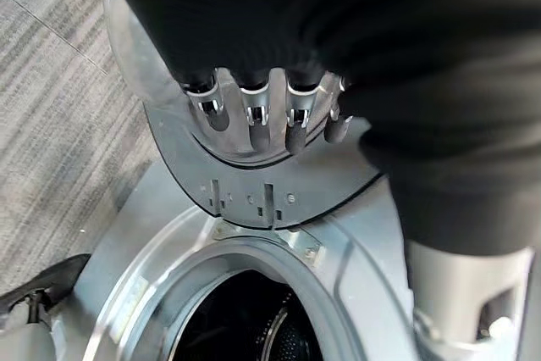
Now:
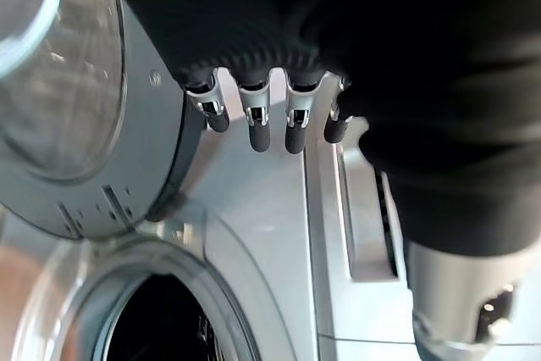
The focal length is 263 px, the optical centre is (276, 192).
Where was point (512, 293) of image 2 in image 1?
on the gripper
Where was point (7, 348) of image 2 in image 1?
[115, 278]
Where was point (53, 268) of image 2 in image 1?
[176, 225]
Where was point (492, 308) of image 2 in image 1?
on the gripper
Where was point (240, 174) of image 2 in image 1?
hidden
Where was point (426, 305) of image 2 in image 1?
on the gripper
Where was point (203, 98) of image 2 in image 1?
on the gripper
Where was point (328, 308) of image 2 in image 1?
out of view
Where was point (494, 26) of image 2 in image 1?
on the gripper
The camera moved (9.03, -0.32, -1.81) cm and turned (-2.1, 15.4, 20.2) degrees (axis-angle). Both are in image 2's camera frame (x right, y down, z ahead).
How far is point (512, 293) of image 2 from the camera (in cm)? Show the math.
Same point in image 1: it moves with the camera, so can't triangulate
Depth by eye: about 7.4 cm
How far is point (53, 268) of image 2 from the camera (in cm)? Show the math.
Same point in image 1: (176, 225)
Lens distortion: small
With the camera's turn undone = (176, 225) rotated by (2.1, -15.4, -20.2) degrees = (106, 270)
Shift in x = 106 - 53 = 53 px
Pixels from centre = 106 - 276 = -170 px
Depth = (focal length * move right - pixels from centre * move ahead) / shift = (263 * 9.03 - (-170) * (-1.81)) / 53 = (2374.89 - 307.7) / 53 = 2067.19 / 53 = 39.0 cm
